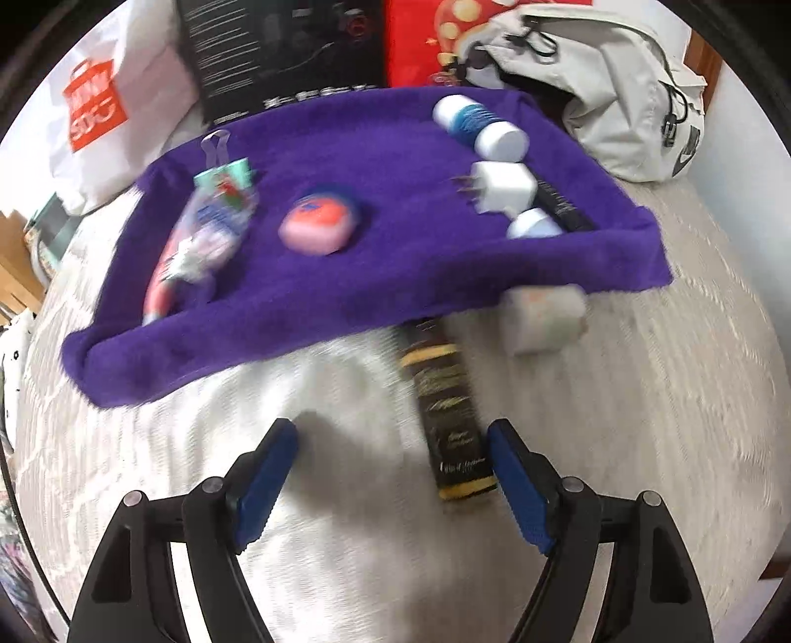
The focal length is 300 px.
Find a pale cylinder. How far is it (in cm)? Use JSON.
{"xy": [541, 319], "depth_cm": 11.0}
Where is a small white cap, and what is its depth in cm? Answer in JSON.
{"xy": [532, 225], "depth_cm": 13.4}
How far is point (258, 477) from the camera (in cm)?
7.9
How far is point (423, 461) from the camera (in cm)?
11.4
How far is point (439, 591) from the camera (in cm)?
8.9
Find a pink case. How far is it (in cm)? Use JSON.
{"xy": [316, 225], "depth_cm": 13.9}
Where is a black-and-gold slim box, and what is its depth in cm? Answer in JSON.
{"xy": [453, 421], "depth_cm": 11.0}
